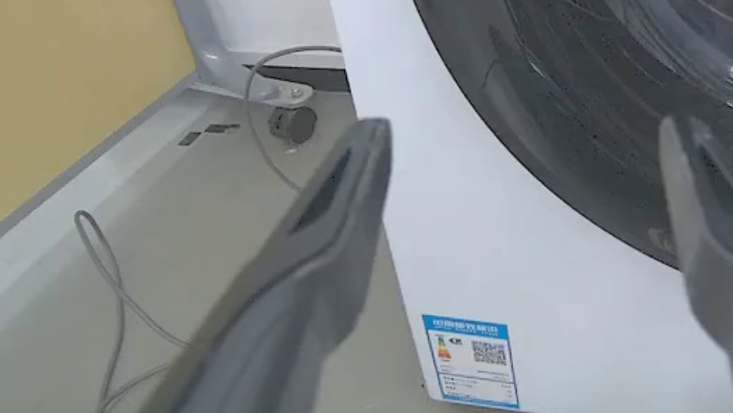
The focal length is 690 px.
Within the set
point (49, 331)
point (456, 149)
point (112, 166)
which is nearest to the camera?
point (456, 149)

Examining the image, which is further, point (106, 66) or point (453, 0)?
point (106, 66)

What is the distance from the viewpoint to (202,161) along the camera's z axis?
3.539 feet

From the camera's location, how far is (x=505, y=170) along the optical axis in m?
0.417

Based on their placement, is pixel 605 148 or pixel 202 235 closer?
pixel 605 148

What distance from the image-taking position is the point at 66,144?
0.960 m

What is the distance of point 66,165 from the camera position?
967 mm

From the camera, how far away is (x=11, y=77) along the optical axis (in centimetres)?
88.0

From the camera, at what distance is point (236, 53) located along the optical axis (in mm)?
1170

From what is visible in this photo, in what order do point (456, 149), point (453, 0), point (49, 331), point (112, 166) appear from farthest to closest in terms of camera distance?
point (112, 166), point (49, 331), point (456, 149), point (453, 0)

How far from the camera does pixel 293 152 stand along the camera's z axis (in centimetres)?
103.5

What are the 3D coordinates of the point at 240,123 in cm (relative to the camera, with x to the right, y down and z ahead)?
(-19.4, -13.2, 113.6)

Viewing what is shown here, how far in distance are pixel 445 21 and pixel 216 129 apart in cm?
85.9

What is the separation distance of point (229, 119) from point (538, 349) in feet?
2.510

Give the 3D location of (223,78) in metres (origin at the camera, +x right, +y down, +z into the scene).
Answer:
(-0.219, -0.199, 1.120)

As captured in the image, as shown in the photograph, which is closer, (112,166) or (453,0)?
(453,0)

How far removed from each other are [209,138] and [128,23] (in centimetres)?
21.3

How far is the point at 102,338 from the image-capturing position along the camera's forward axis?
0.845 m

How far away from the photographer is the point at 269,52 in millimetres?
1141

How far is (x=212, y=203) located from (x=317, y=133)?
6.80 inches

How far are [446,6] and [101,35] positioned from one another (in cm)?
75.8

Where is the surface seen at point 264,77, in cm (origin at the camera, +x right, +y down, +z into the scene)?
(-15.7, -20.0, 110.2)

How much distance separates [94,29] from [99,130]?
0.435 ft
